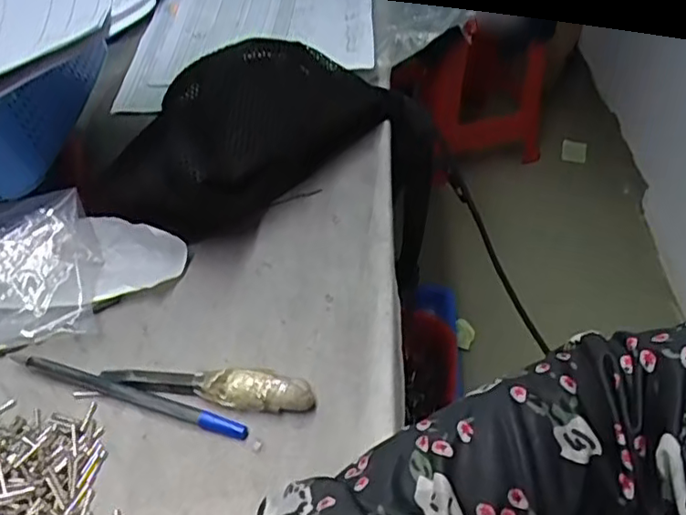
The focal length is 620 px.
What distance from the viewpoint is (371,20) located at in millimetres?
594

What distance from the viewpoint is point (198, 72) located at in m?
0.390

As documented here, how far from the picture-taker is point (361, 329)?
0.353 m

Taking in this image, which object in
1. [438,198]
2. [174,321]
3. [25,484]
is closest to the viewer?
[25,484]

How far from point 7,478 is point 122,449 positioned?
5.0cm

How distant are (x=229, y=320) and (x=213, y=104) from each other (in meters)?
0.136

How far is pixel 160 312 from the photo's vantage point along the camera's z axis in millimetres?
367

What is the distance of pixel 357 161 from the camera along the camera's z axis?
46.6cm

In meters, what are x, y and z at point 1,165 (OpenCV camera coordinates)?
(-0.206, -0.055, 0.372)

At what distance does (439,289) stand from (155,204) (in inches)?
32.00

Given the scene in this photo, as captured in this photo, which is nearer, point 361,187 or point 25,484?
point 25,484

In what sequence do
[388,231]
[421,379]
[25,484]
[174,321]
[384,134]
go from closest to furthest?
[25,484]
[174,321]
[388,231]
[384,134]
[421,379]

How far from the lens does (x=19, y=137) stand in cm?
36.9

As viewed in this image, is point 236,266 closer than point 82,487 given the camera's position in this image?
No

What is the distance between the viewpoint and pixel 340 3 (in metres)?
0.621

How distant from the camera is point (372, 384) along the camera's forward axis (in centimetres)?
32.7

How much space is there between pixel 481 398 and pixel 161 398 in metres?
0.164

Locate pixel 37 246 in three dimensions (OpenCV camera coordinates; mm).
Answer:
(-182, -6, 367)

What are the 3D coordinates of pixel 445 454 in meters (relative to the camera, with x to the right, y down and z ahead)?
(0.040, 0.076, 0.238)

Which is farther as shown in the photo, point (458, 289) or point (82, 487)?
point (458, 289)

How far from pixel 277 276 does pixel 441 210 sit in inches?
20.25

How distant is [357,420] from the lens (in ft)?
1.025

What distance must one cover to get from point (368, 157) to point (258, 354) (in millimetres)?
196
